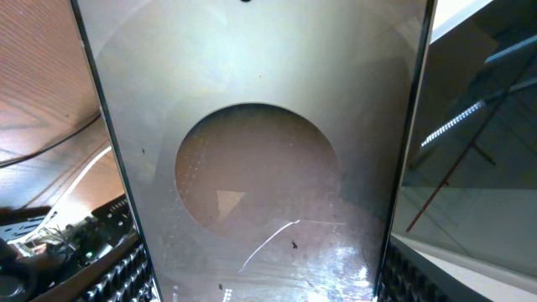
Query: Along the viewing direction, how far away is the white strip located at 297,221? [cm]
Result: 9.0
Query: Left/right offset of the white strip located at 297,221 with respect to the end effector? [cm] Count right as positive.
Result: 1.0
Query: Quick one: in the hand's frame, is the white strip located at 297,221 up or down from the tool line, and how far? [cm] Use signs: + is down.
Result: -1.1
